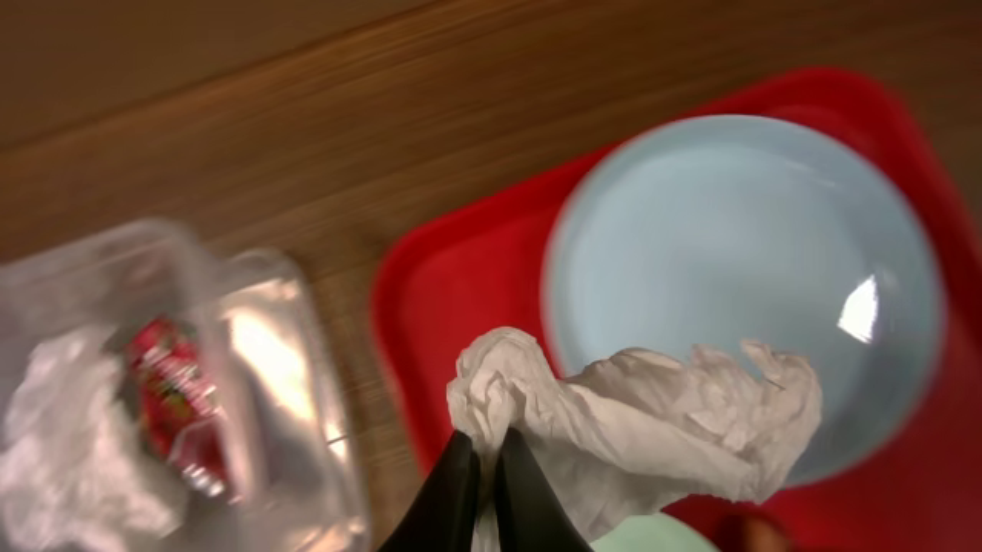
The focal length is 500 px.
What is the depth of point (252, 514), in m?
0.245
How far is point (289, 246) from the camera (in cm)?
29.7
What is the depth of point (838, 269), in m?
0.258
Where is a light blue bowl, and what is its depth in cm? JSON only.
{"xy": [738, 235], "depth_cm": 26.6}
